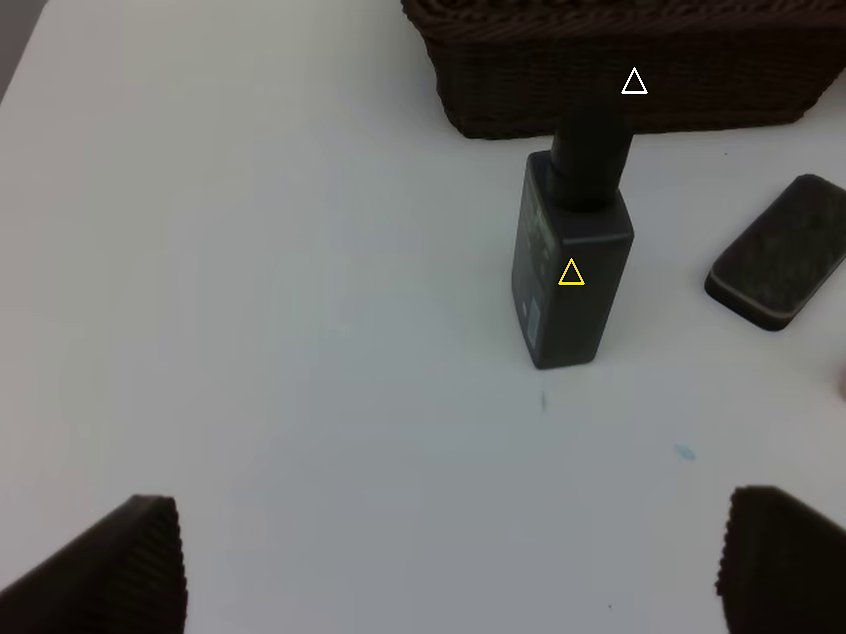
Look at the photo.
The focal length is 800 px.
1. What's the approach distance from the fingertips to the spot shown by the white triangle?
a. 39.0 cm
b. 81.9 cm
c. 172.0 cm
a
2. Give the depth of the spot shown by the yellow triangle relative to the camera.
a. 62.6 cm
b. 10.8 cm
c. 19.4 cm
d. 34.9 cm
d
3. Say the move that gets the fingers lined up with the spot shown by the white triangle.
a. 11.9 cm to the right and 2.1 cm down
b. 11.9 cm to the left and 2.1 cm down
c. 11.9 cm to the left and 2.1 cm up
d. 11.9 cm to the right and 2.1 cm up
d
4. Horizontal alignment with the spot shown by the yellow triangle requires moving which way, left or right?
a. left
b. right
b
